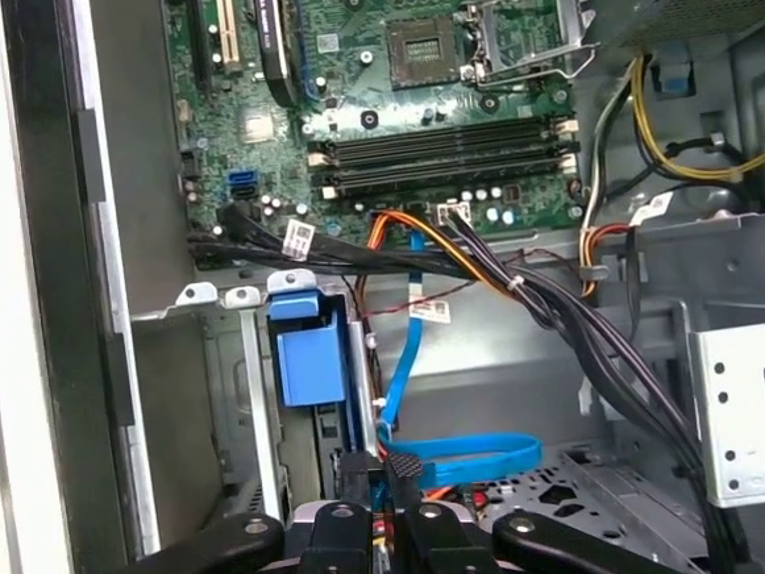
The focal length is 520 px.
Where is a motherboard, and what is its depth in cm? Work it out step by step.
Pixel: (350, 86)
Opposite edges: (175, 99), (572, 99)
Size in the image = 572 - 175 = 397 px
Physical size ~ 24.7 cm
Depth = focal length * physical size / size in the image = 520 * 24.7 / 397 = 32.4 cm
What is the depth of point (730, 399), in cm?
17.6
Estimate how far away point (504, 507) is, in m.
0.28
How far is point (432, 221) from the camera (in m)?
0.31
